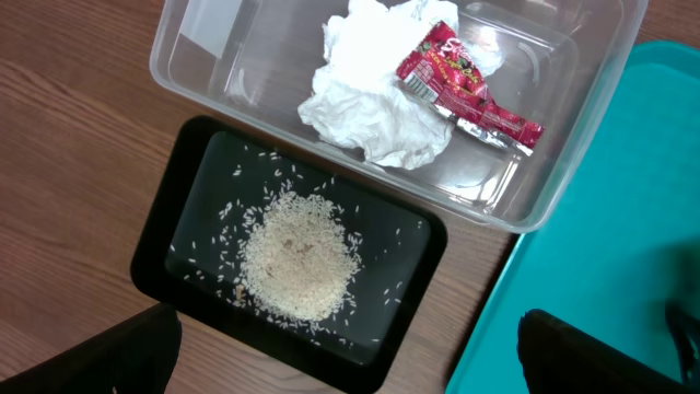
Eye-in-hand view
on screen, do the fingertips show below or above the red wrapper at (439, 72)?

below

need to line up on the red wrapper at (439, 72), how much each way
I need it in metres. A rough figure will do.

0.08 meters right, 0.03 meters up

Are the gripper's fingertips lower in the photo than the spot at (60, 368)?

no

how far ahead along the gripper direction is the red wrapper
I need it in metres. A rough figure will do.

0.26 meters

